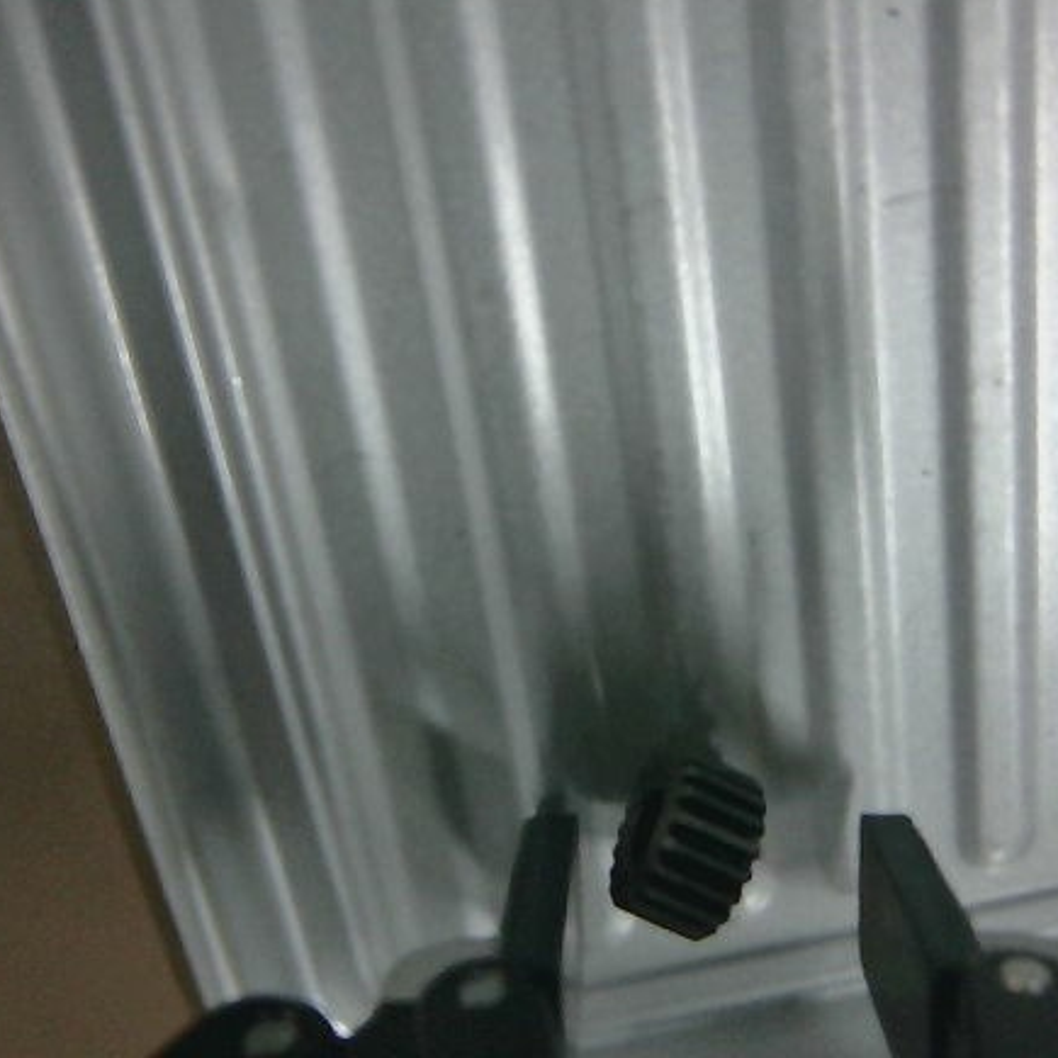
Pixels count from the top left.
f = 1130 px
Query: Hey, how wide's the small dark toothed bearing gear in cm?
Result: 1.8cm
Query: what is distance of the ribbed metal tray to the camera
(in cm)
Result: 13.3cm
Query: Camera-to-small dark toothed bearing gear range in cm?
Result: 14.4cm
